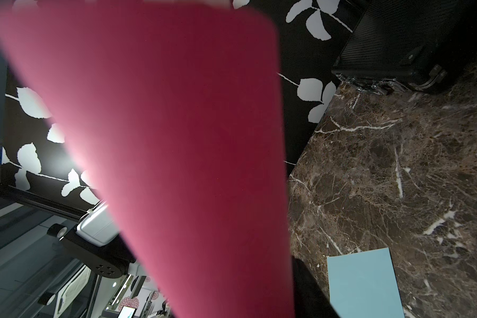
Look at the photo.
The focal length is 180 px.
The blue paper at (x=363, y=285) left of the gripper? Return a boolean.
False
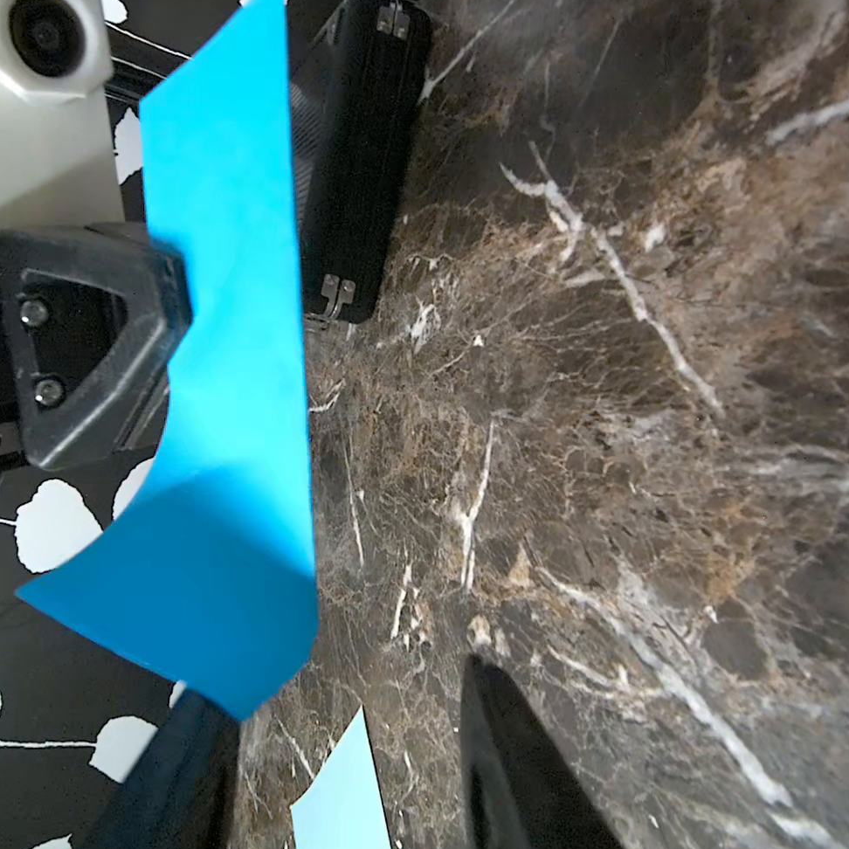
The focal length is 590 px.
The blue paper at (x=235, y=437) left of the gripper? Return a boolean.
True
